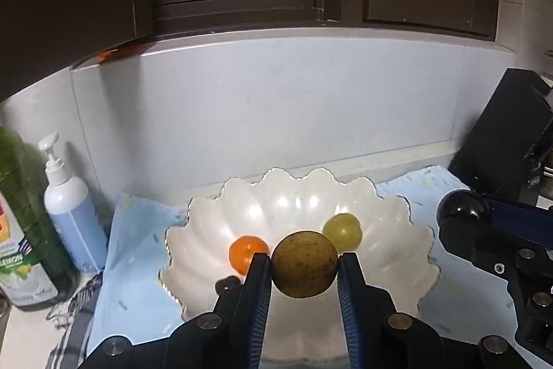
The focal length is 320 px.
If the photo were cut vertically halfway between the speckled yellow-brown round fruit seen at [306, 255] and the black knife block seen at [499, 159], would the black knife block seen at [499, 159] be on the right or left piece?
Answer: right
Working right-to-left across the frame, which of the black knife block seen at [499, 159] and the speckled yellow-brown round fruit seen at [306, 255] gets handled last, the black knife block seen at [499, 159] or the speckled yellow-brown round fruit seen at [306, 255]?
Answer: the speckled yellow-brown round fruit
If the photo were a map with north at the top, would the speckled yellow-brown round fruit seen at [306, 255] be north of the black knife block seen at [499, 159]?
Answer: no
